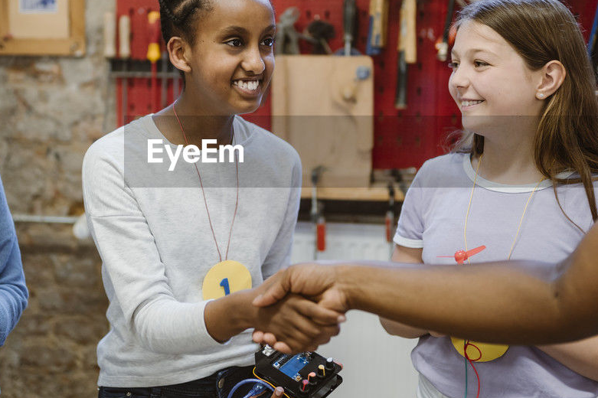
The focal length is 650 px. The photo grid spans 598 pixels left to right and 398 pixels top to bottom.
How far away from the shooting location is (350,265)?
126 cm

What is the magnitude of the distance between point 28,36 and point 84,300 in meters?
1.26

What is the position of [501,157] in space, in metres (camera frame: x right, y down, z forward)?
(0.48, -0.10, 1.54)

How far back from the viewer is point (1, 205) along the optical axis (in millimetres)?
1638

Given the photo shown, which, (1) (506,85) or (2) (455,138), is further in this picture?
(2) (455,138)

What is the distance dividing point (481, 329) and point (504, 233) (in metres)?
0.42

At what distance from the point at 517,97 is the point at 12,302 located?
130 cm

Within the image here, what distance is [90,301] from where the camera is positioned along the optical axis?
121 inches

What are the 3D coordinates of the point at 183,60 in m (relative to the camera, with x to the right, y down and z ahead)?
(-0.28, -0.34, 1.55)

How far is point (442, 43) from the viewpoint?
2.52 m

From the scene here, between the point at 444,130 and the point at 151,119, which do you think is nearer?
the point at 151,119

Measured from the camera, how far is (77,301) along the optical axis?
121 inches

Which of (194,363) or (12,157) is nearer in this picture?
(194,363)

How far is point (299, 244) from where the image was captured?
2.80 m

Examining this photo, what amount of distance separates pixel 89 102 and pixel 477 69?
2009mm

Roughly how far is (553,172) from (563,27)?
1.13 feet

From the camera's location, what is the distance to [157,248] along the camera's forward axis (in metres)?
1.46

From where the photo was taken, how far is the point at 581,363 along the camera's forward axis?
4.48 feet

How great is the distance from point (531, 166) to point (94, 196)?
3.27 feet

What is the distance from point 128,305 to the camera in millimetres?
1382

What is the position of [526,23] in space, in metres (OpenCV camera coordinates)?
(0.52, -0.41, 1.49)
